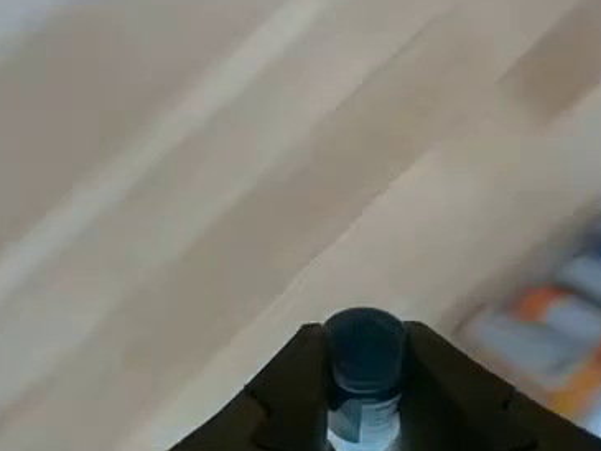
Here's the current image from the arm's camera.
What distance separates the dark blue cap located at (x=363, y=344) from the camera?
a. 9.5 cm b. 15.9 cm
a

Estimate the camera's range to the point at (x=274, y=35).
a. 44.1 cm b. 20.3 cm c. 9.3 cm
b

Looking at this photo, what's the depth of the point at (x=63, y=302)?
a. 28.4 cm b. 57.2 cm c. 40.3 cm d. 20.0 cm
d

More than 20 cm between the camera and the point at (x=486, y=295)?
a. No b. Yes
b

